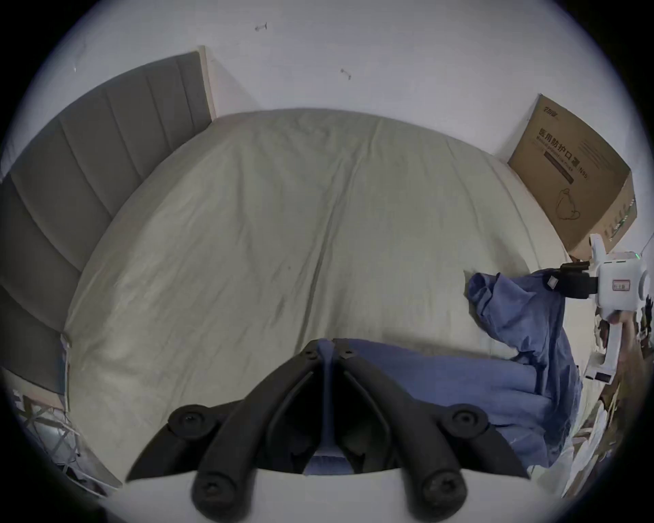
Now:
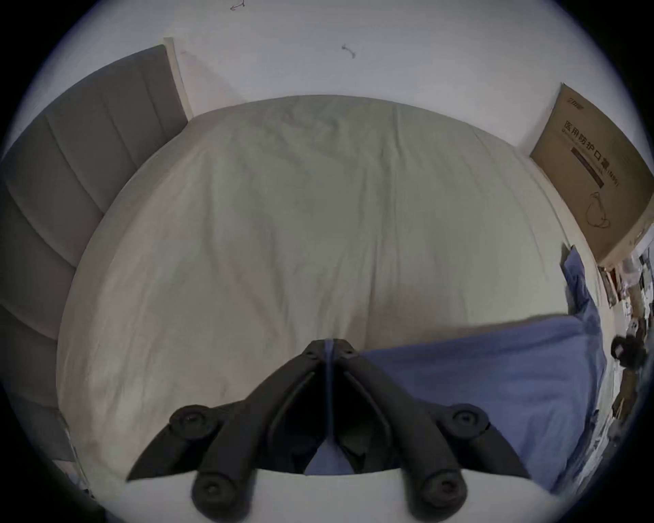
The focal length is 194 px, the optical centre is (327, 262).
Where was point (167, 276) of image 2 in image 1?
[211, 207]
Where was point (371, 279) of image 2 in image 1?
[334, 209]
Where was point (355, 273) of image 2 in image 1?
[325, 206]
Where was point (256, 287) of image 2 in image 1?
[270, 210]
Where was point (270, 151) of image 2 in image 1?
[282, 147]
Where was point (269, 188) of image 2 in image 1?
[280, 167]
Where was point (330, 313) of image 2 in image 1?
[309, 221]
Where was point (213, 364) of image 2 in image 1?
[238, 244]
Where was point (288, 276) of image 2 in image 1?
[288, 205]
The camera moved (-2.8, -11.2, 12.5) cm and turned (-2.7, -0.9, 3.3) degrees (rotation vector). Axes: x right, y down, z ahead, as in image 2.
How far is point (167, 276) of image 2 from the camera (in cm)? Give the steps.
Same point in image 1: (211, 207)
Lens distortion: too large to triangulate
Depth ≈ 16.2 cm
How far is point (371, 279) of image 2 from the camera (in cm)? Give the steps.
Same point in image 1: (334, 209)
Lens distortion: small
Without the rotation = (334, 209) rotated by (2.7, 0.9, -3.3) degrees = (334, 199)
Parallax in y = 199 - 279 = -80 px
Pixels from centre = 199 - 262 = -63 px
Depth = (focal length · move down - pixels from centre · move ahead) / parallax = (194 · (-11.2) - (-63) · 12.5) / (-80) = (-2172.8 - (-787.5)) / (-80) = -1385.3 / (-80) = 17.3 cm
